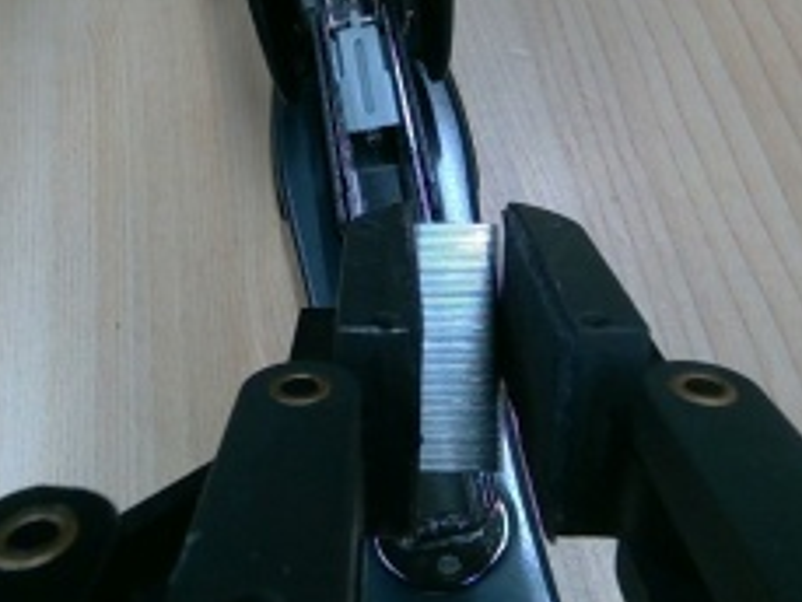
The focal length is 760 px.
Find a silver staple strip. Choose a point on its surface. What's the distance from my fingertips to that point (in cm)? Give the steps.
Where the fingertips would meet: at (454, 264), depth ≈ 11.2 cm
Silver staple strip: at (453, 246), depth ≈ 10.2 cm
Ahead = object depth - fingertip depth = 10.2 - 11.2 = -1.0 cm
Right of the fingertips ≈ -0.1 cm
Down from the fingertips ≈ -0.3 cm
Straight-line distance = sqrt(ahead^2 + right^2 + down^2) = sqrt((-1.0)^2 + (-0.1)^2 + (-0.3)^2) = 1.0 cm
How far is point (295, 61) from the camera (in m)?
0.185
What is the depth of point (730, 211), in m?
0.204
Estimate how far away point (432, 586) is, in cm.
15.4
